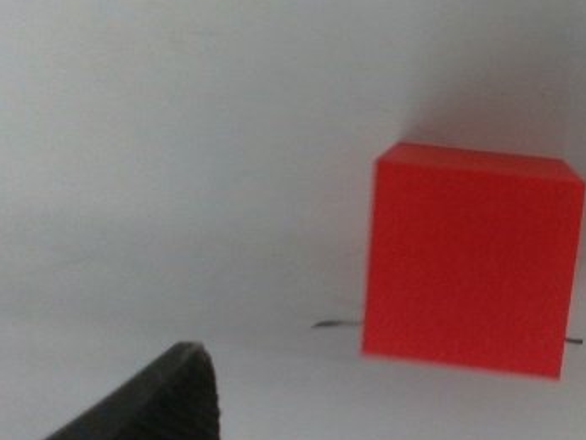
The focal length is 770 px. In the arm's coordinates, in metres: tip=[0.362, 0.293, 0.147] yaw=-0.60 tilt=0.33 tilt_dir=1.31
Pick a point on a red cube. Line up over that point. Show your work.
Red cube: pixel (476, 211)
Where the gripper would land: (459, 332)
Error right in the image: about 0.004 m
Error up in the image: about 0.027 m
Image right, in the arm's axes = (cos(yaw), sin(yaw)) = (cos(-0.60), sin(-0.60)) = (0.825, -0.565)
Image up, in the arm's axes = (-sin(yaw), cos(yaw)) = (0.565, 0.825)
Move = error right * image right + error up * image up = 0.004 * (0.825, -0.565) + 0.027 * (0.565, 0.825) = (0.019, 0.020) m
Target = tip + move = (0.362, 0.293) + (0.019, 0.020) = (0.381, 0.313) m
Length of the move = sqrt(0.019^2 + 0.020^2) = 0.028 m
Lined up to begin with (within 0.02 m)? 0.028 >= 0.02, so no
